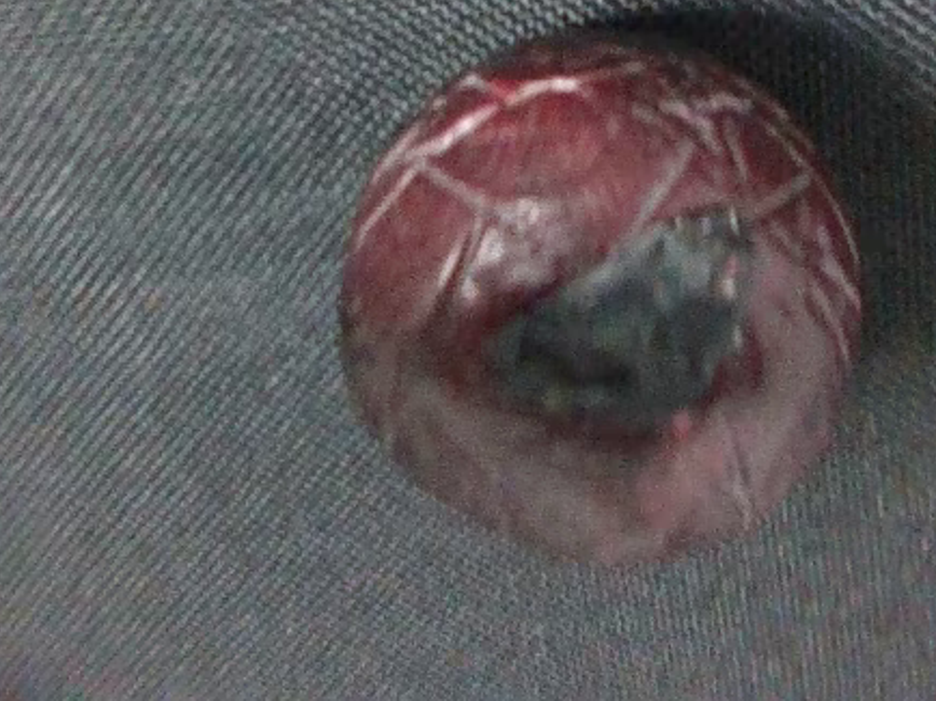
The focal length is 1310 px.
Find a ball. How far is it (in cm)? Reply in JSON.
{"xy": [604, 350], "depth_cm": 12.8}
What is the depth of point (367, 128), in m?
0.18
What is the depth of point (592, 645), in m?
0.21
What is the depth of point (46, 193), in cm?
18.7
